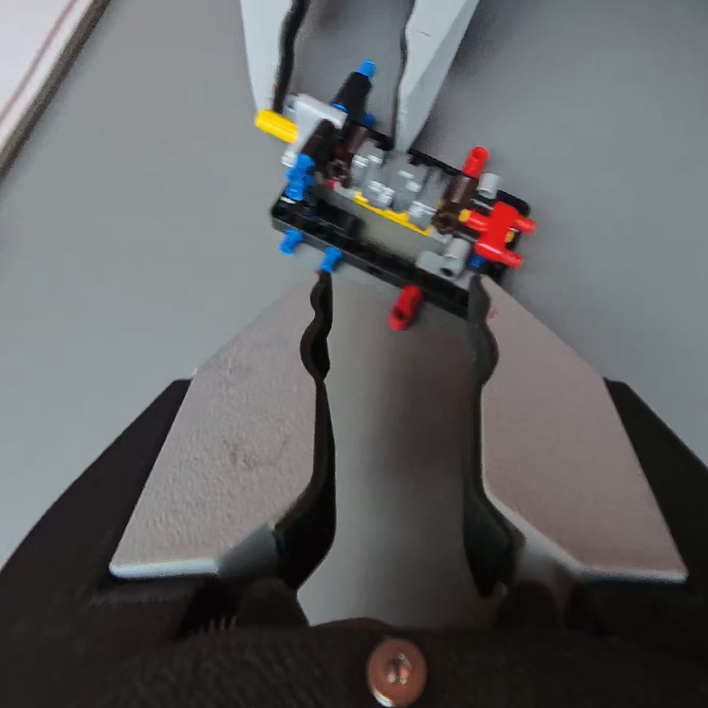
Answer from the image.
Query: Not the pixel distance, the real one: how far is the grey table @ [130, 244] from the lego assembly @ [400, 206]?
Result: 0.095 metres
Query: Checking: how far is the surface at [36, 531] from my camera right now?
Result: 0.074 metres
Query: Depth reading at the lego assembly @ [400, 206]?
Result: 0.173 metres
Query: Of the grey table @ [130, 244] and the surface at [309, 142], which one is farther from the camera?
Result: The grey table @ [130, 244]
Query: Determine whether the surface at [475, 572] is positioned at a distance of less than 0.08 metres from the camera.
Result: No
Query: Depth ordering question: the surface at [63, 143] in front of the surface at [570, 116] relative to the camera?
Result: Yes
